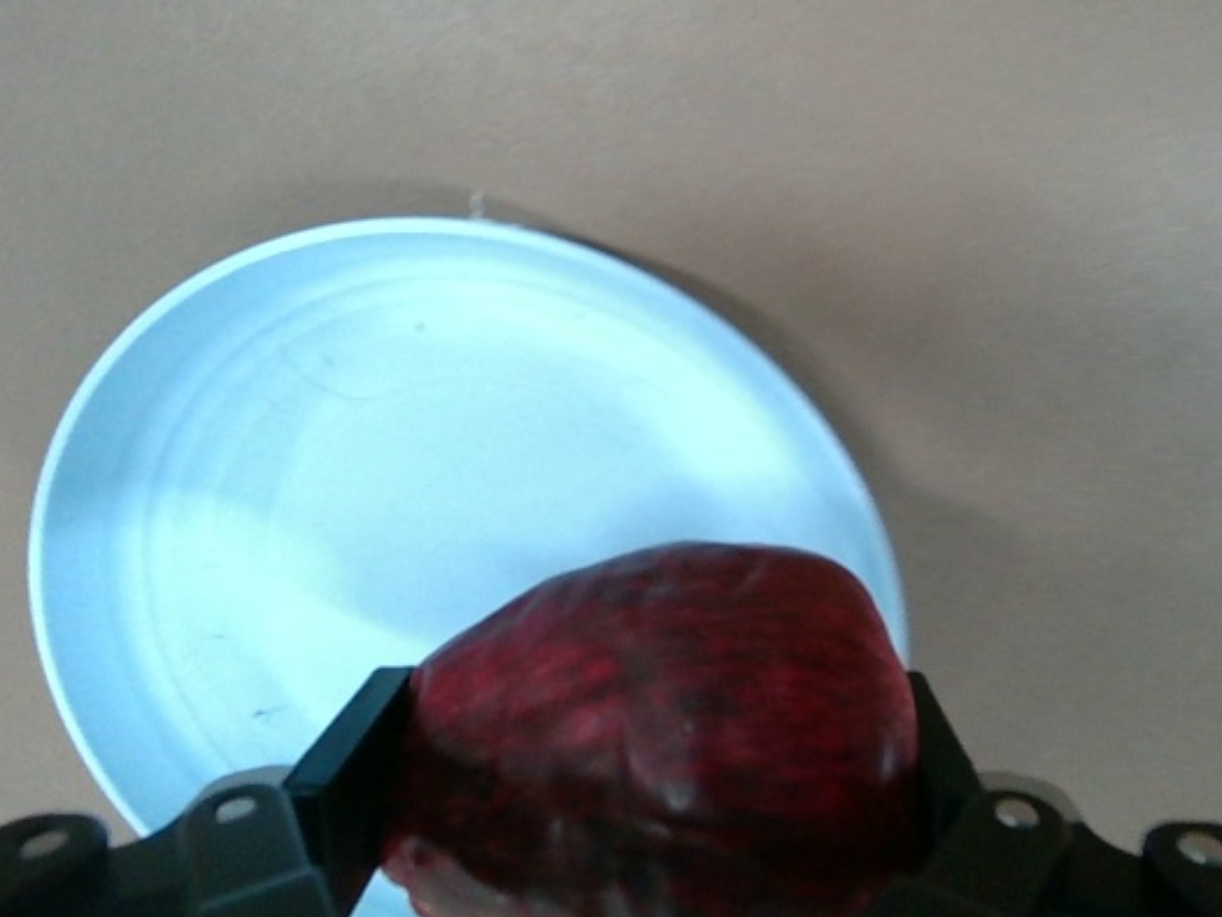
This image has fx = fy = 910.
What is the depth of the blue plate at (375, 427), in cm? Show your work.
Physical size ≈ 17.5 cm
Edge pixels: (32, 576), (805, 396)
Size in the image = √((805 - 32)² + (576 - 396)²) = 794 px
Distance = focal length · physical size / size in the image = 910 · 17.5 / 794 = 20.1 cm
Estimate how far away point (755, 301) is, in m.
0.198
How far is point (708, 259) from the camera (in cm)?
19.6
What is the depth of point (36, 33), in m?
0.191
